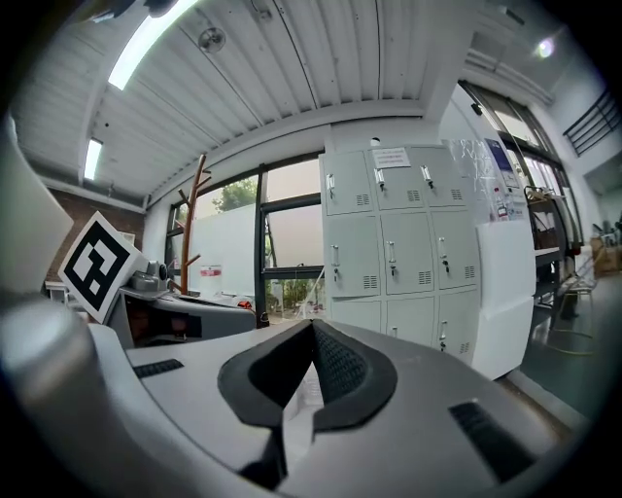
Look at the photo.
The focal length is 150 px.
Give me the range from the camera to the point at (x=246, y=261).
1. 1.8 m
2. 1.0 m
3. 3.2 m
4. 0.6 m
1

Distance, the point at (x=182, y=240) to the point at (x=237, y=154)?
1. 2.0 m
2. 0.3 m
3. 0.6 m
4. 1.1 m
1

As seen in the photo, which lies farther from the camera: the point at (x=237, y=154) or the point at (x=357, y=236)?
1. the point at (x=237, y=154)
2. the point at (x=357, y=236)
1

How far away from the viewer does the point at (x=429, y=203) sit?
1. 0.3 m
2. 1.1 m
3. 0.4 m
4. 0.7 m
4

